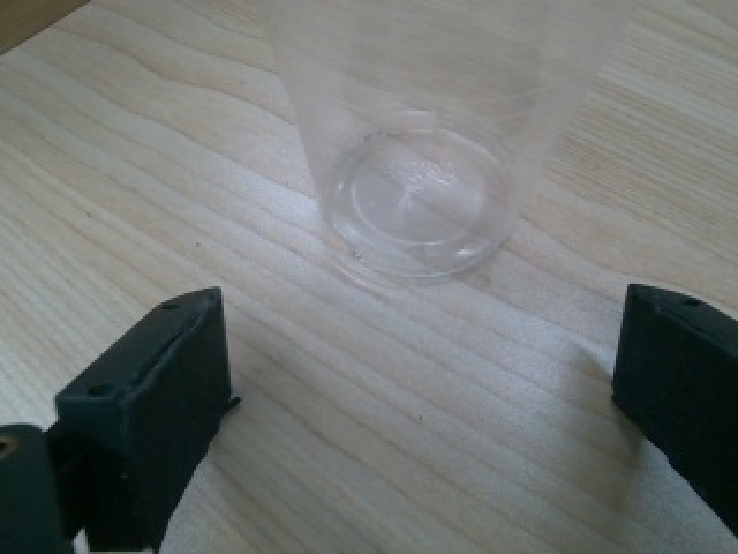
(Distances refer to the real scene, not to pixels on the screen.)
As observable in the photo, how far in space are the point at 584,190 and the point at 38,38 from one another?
6.68 inches

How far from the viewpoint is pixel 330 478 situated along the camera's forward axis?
93 millimetres

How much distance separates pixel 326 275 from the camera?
11.5cm

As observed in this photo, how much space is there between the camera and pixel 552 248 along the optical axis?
0.118 meters

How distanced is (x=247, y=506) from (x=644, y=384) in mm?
72

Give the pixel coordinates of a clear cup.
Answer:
(432, 151)

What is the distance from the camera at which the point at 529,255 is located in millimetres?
117

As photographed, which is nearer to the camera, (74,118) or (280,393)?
(280,393)

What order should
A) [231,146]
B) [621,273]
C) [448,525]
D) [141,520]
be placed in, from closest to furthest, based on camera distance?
[141,520] → [448,525] → [621,273] → [231,146]

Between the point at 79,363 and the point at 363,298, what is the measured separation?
0.061m

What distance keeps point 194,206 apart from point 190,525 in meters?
0.072

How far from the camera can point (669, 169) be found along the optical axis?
129 millimetres

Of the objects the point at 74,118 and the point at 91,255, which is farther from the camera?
the point at 74,118

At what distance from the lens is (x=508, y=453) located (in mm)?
95

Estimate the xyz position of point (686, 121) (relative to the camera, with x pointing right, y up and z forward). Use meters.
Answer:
(0.089, 0.044, 0.138)

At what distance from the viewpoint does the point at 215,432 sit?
0.094m

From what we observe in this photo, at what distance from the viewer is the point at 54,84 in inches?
5.79

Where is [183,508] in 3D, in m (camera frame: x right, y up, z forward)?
(-0.034, -0.042, 0.091)
